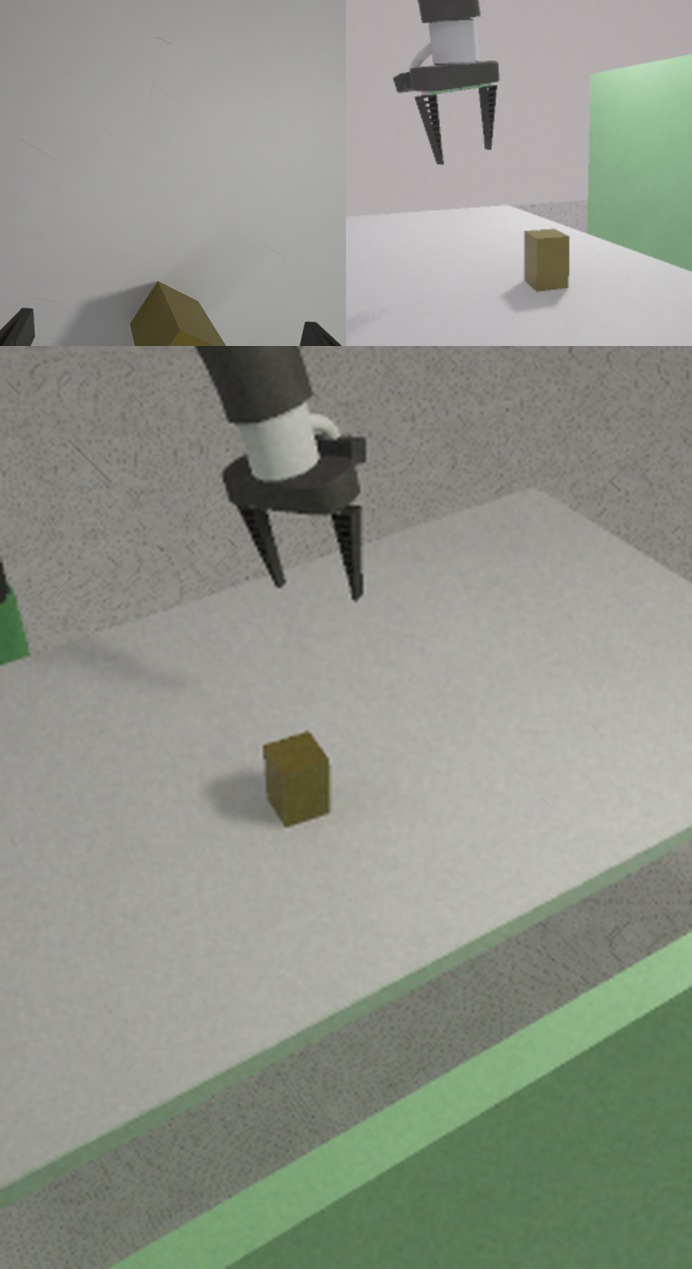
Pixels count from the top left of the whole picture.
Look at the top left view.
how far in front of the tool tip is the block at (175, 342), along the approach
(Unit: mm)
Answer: Something like 101 mm.
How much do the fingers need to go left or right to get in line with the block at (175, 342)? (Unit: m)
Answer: 0.014 m right, more or less.
